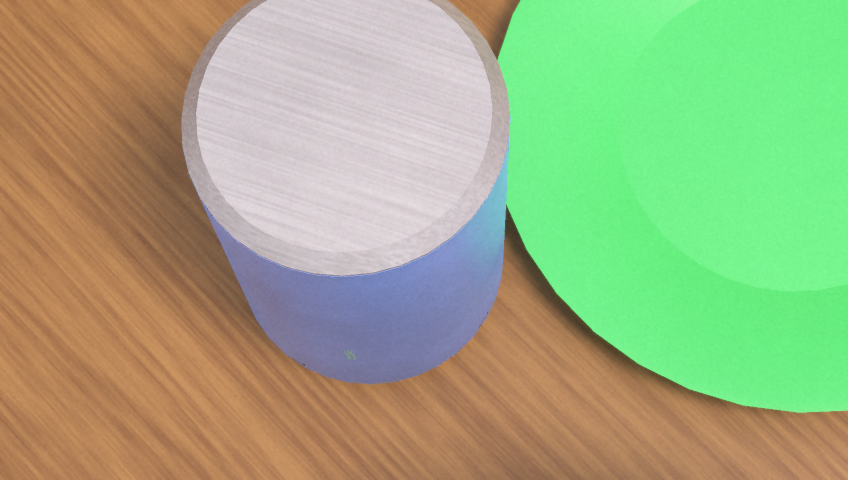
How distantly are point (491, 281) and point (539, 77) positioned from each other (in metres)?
0.07

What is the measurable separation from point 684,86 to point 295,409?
0.15m

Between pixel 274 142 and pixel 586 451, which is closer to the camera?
pixel 274 142

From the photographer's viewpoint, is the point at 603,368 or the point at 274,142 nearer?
the point at 274,142

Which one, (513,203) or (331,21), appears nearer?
(331,21)

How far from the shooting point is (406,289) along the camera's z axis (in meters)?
0.38

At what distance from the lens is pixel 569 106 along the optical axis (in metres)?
0.47

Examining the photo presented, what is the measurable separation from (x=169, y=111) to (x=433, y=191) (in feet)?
0.50

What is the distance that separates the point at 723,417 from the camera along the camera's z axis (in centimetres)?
45.4

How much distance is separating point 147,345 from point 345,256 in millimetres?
127

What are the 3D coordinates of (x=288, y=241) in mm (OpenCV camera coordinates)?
(-29, 0, 358)

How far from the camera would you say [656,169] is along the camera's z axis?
0.47m

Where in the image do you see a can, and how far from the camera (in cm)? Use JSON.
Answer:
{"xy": [355, 177], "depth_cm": 36.2}

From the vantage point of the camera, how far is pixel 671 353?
1.462ft

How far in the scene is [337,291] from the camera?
1.218 feet

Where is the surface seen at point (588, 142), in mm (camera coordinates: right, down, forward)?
(47, -28, 472)

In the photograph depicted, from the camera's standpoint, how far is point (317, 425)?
45.7 cm

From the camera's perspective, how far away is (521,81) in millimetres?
472
